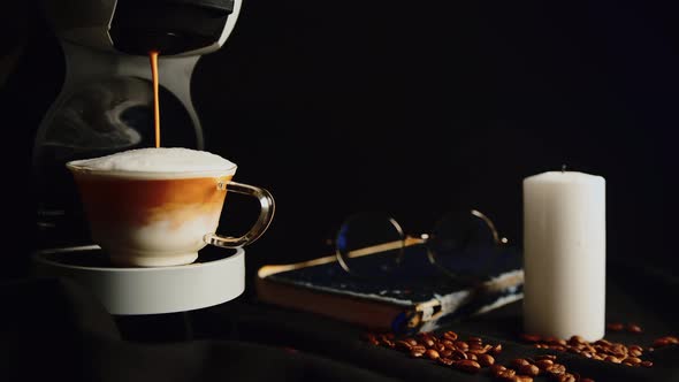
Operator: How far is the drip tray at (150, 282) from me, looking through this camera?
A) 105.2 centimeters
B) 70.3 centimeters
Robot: B) 70.3 centimeters
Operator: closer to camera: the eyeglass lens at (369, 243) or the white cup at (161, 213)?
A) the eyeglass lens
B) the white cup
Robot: B) the white cup
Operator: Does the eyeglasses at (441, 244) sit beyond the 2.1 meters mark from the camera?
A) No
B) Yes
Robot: A) No
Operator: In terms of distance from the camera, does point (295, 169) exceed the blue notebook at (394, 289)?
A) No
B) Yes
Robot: B) Yes
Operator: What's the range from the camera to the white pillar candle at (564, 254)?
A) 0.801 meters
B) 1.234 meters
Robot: A) 0.801 meters
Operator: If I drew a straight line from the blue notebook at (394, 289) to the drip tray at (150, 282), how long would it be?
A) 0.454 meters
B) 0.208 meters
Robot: B) 0.208 meters
